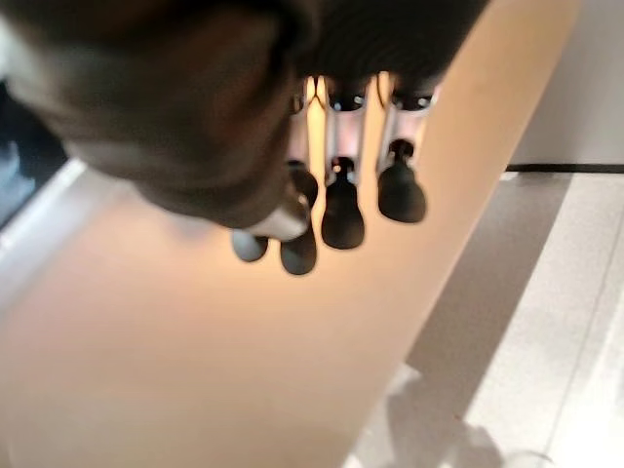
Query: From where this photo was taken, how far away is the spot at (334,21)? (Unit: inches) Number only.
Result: 2.6
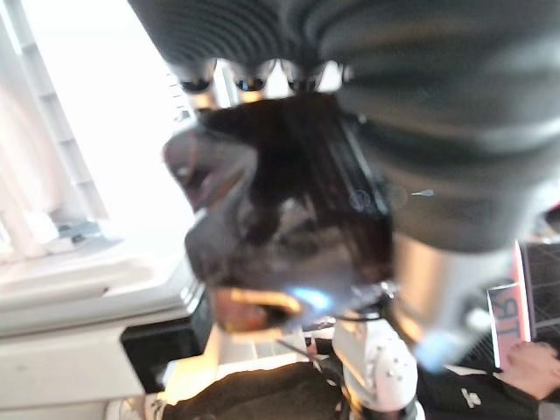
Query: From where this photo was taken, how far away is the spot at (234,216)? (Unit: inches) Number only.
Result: 3.8
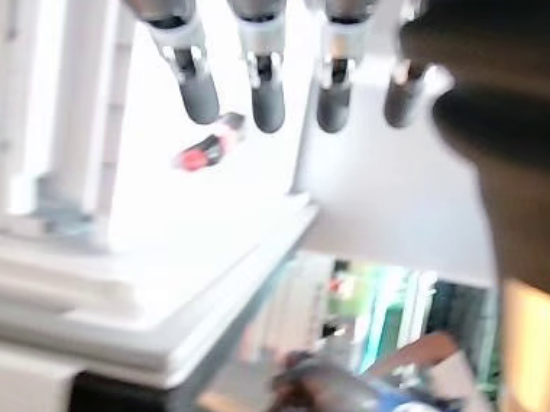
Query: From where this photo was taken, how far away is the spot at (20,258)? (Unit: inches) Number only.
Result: 10.1
